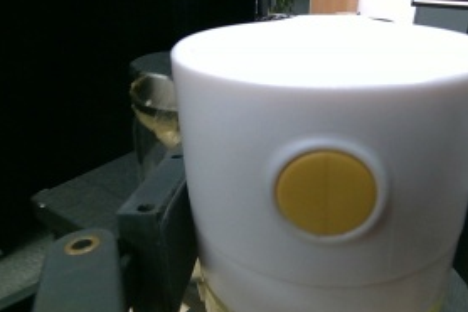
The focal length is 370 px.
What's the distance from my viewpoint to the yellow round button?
~5.6cm.
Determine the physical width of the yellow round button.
~1.5cm.
